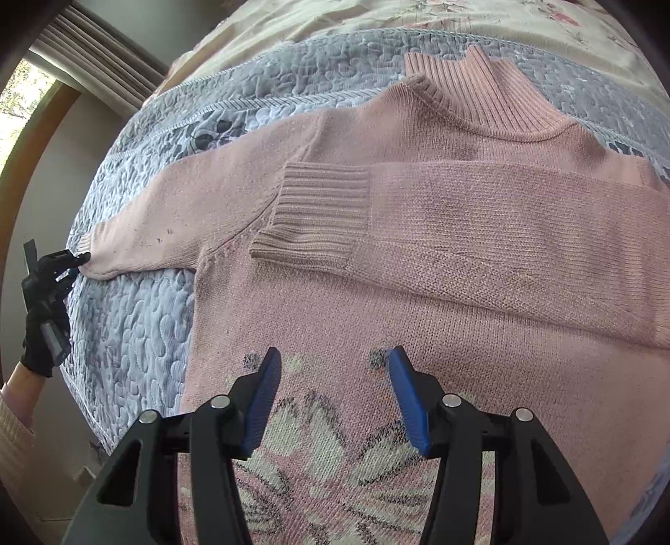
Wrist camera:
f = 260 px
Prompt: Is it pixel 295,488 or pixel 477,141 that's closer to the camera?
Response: pixel 295,488

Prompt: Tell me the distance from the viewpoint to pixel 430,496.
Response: 11.1 cm

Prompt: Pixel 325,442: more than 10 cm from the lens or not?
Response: yes

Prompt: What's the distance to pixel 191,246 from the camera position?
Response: 21.4 cm

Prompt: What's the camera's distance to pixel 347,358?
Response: 15.2 cm

